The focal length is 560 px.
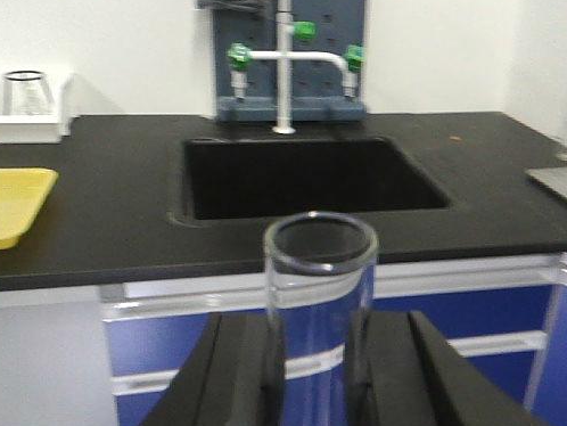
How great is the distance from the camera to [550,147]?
1.371 m

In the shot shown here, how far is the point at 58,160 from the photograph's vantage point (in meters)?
1.180

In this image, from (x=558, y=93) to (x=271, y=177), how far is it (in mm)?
754

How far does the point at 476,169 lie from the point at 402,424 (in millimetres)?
1206

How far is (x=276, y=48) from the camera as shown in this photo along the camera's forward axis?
143.9 centimetres

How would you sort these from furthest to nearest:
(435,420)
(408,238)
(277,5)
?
(277,5) → (408,238) → (435,420)

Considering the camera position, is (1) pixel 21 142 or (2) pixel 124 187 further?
(1) pixel 21 142

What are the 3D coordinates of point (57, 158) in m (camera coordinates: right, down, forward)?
(-0.461, -0.111, 1.186)

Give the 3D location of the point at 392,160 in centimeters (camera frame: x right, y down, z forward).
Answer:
(26.2, -12.7, 134.0)

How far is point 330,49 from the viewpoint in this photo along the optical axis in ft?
4.799

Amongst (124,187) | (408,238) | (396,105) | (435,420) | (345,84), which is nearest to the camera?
(435,420)

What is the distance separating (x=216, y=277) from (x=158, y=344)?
148 millimetres

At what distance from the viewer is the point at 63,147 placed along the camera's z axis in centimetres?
124.8

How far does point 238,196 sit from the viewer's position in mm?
1385

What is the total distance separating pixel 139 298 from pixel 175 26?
2.643ft

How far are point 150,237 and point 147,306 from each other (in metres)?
0.109

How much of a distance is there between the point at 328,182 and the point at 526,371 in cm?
61.7

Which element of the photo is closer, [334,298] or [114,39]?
[334,298]

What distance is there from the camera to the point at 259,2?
1.325m

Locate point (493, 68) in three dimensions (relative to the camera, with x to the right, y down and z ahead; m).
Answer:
(0.606, -0.416, 1.598)

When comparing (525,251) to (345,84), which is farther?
(345,84)

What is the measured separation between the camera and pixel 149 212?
3.222ft

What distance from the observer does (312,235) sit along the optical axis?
10.8 cm
